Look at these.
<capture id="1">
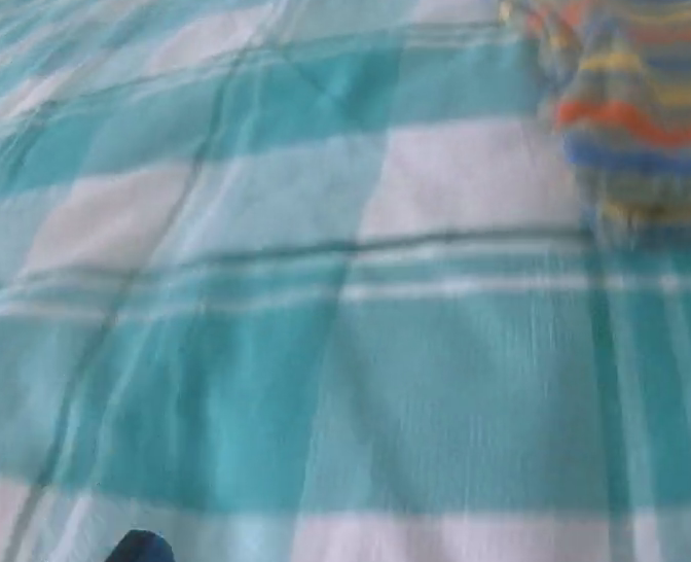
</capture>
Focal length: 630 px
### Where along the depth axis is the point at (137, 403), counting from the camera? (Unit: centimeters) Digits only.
19.7

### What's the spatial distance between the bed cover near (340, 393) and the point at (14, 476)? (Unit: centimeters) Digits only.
12.0

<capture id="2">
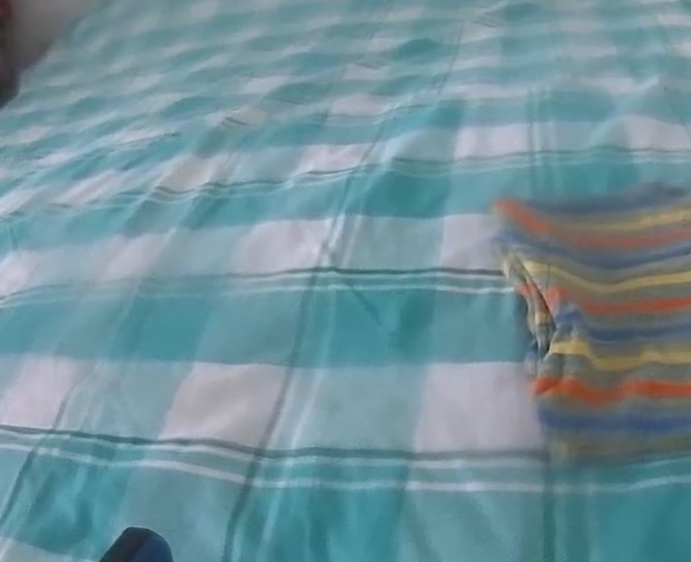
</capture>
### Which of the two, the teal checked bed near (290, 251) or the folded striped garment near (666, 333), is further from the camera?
teal checked bed

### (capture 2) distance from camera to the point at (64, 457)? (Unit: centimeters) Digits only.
40.4

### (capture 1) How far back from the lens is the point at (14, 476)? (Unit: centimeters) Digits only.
19.0

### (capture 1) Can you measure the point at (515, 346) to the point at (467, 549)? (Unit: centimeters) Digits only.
5.9

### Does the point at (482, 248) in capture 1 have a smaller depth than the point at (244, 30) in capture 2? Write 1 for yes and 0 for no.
1

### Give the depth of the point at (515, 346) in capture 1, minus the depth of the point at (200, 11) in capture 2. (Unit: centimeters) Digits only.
-131.4

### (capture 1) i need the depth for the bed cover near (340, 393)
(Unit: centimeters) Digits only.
17.3

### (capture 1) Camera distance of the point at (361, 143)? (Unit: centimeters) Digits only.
26.0

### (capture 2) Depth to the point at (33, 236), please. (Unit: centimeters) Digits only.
71.0

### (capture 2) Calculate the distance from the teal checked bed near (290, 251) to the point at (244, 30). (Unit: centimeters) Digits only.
97.8

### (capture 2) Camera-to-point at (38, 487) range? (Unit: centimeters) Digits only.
38.7

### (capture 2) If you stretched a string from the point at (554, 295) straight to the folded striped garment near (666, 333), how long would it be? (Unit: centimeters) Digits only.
7.5

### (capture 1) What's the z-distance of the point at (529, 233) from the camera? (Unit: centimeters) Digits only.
19.3

